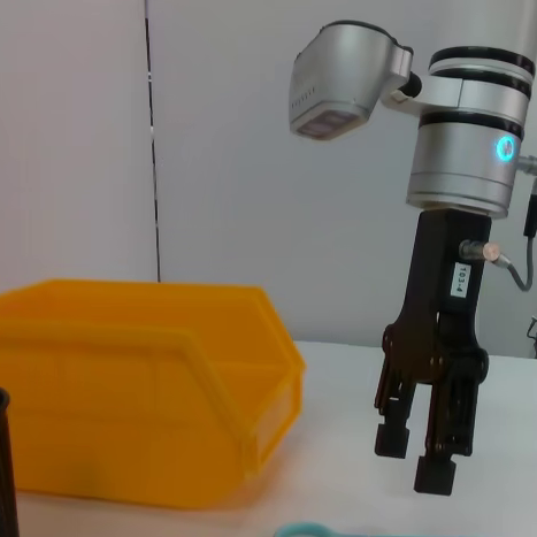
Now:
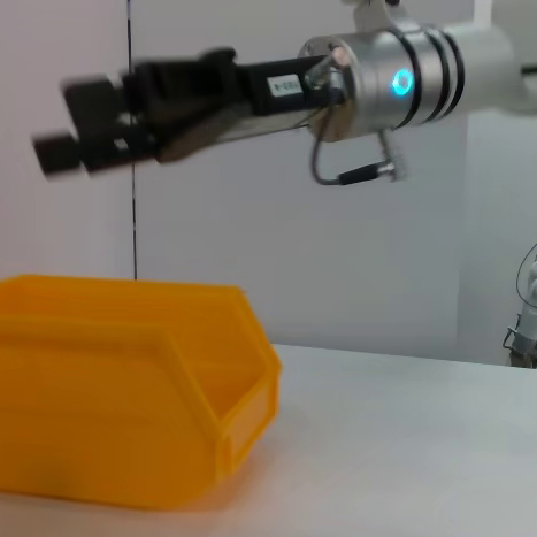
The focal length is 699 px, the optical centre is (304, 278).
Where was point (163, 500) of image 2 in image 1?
[192, 499]
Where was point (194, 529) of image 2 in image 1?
[223, 527]
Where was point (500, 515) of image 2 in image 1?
[526, 511]
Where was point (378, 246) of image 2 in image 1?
[399, 241]
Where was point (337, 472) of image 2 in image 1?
[362, 468]
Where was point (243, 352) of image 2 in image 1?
[266, 351]
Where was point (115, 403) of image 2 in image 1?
[143, 405]
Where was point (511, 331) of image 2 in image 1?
[535, 321]
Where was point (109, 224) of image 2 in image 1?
[132, 225]
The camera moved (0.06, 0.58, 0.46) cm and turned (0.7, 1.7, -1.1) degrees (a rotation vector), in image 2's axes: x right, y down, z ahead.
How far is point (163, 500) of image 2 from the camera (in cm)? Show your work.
Same point in image 1: (192, 499)
Lens distortion: small
Corrected for the turn = (192, 499) rotated by (-0.7, -1.7, 1.1) degrees = (166, 507)
Disparity in y = 507 − 500 = 7 px, too small to triangulate
Depth by eye ≈ 42.5 cm
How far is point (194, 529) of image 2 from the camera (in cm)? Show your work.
Same point in image 1: (223, 527)
Lens distortion: small
Corrected for the turn = (223, 527) rotated by (-0.7, -1.7, 1.1) degrees = (197, 536)
Disparity in y = 536 − 529 = 7 px, too small to triangulate
Depth by eye ≈ 41.2 cm
